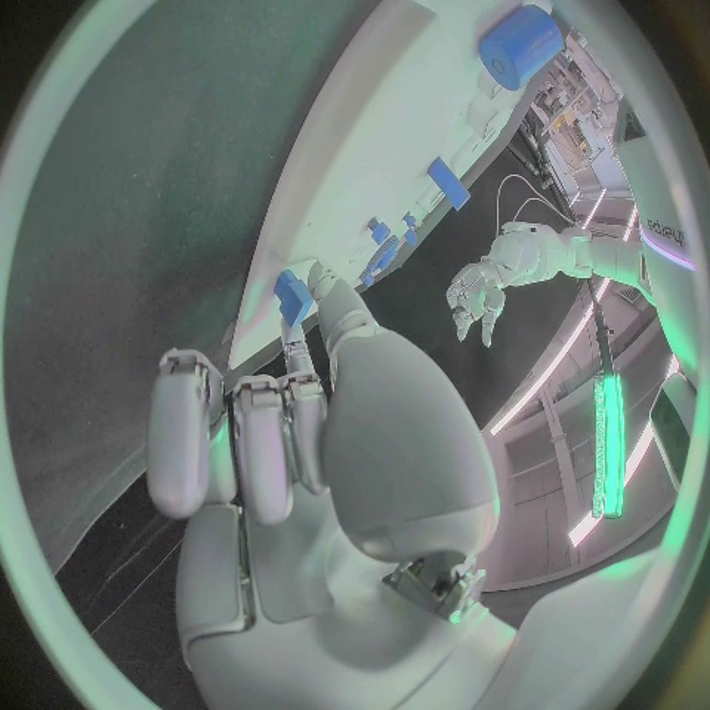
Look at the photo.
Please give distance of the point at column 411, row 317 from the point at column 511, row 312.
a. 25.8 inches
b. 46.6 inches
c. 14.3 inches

a.

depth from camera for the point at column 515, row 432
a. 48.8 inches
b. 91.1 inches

b.

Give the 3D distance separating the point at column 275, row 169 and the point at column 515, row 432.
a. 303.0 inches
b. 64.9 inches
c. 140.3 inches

c.

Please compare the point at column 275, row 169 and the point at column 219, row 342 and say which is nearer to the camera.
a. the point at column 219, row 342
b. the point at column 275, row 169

b.

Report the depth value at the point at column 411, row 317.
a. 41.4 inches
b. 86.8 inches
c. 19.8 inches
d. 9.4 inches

a.

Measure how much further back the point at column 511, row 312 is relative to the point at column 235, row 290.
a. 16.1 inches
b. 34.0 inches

b.

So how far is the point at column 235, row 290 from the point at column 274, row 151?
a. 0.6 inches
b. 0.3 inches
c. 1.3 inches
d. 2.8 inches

d.

